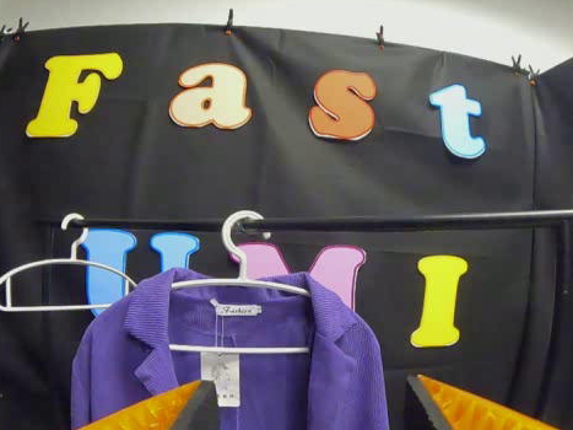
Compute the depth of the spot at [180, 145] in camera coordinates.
101.5 centimeters, roughly.
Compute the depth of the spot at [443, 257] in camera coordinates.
102.6 centimeters, roughly.
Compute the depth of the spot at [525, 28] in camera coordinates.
166.7 centimeters, roughly.
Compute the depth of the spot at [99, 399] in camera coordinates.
37.0 centimeters, roughly.
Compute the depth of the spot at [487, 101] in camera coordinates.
117.4 centimeters, roughly.
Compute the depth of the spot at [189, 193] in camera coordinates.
99.3 centimeters, roughly.
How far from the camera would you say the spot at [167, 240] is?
Looks like 94.5 centimeters.
